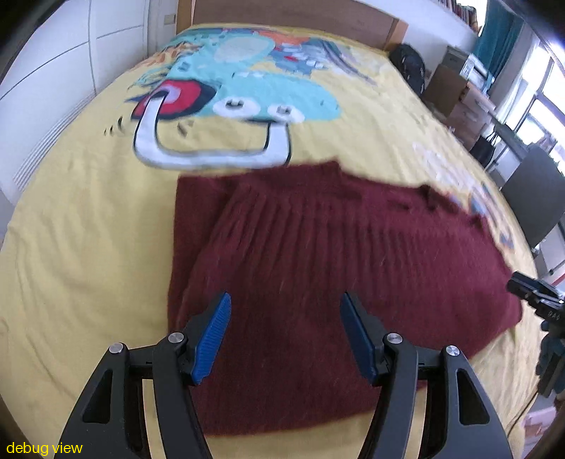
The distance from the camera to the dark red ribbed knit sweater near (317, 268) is 16.6 cm.
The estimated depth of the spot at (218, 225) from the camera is 16.7 cm.
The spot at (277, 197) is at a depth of 19.6 cm.
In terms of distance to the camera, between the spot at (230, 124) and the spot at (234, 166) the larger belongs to the spot at (230, 124).
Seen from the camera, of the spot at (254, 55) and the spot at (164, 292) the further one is the spot at (254, 55).
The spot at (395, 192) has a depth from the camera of 24.5 cm.
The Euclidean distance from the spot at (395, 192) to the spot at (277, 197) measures 15.7 cm.
